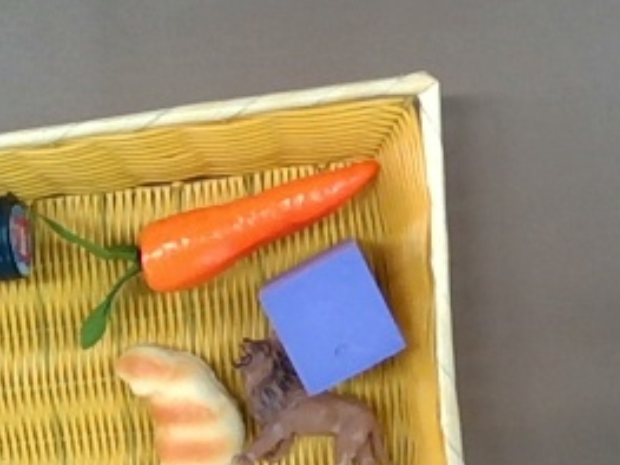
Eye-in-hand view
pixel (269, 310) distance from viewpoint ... 48.8 centimeters
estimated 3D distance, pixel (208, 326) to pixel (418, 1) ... 22.3 centimeters
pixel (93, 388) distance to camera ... 55.0 centimeters
